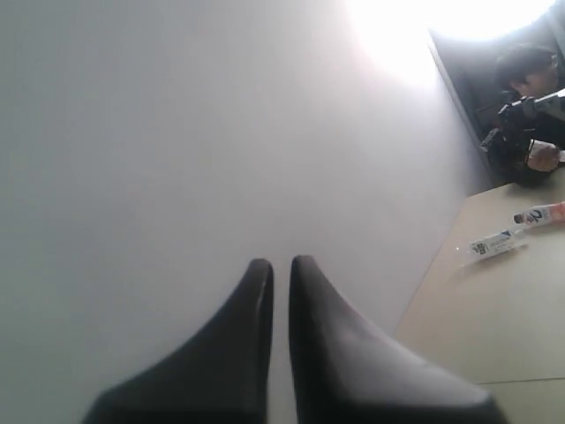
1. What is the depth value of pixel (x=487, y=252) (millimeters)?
Pixel (x=487, y=252) sits about 1344 mm away.
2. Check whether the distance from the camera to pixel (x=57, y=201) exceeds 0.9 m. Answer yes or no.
No.
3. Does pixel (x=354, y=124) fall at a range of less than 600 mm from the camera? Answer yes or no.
No.
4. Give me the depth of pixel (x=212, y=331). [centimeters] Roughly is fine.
Pixel (x=212, y=331) sits about 8 cm away.
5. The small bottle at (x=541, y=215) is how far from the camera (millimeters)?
Looks like 1376 mm.
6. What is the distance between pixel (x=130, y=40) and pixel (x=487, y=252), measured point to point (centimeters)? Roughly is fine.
They're about 115 cm apart.
